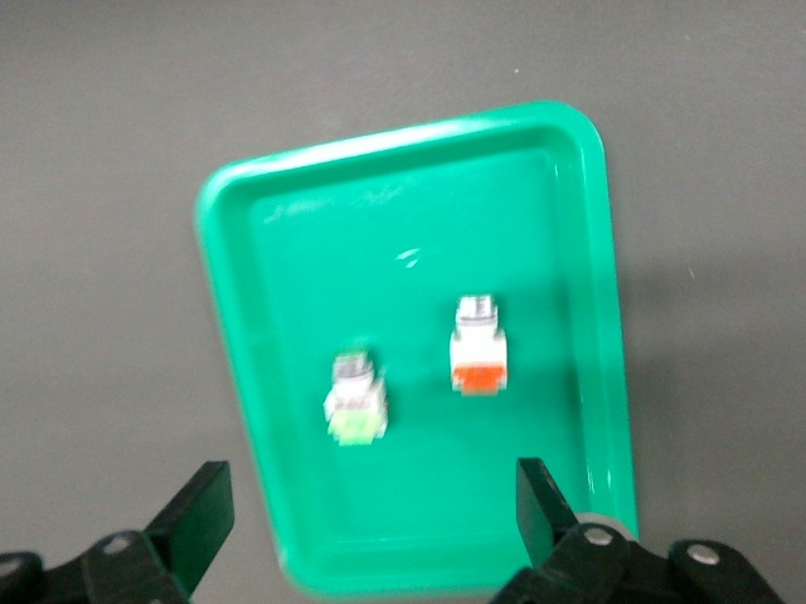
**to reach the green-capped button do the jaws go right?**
No.

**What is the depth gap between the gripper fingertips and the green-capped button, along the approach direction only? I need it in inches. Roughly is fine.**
7 inches.

